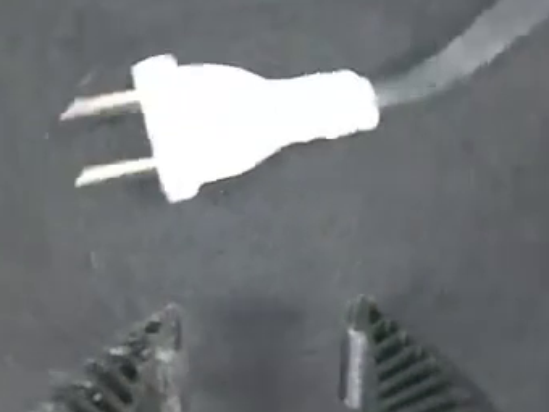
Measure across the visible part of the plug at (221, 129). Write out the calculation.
Real span ≈ 2.2 cm
Opposite edges: (197, 65), (239, 174)
Span in the image = √((239 − 197)² + (174 − 65)²) = 117 px
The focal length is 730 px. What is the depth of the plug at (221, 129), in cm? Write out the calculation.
Distance = focal length × real span ÷ span in the image = 730 × 2.2 ÷ 117 = 13.7 cm
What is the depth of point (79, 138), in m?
0.141
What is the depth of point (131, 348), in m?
0.118
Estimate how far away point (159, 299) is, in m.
0.157
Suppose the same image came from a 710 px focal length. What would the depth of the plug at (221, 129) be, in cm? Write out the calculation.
Distance = focal length × real span ÷ span in the image = 710 × 2.2 ÷ 117 = 13.4 cm
